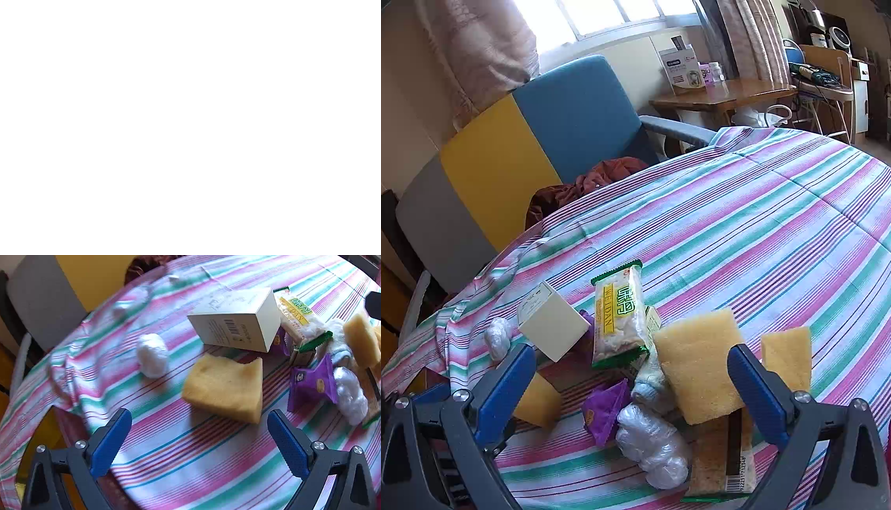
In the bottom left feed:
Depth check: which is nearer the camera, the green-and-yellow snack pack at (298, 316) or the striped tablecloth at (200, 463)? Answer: striped tablecloth
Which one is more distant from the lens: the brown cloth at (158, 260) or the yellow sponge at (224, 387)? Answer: brown cloth
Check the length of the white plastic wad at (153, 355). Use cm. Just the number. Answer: 5.9
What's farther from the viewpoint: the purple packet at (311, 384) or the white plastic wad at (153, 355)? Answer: white plastic wad
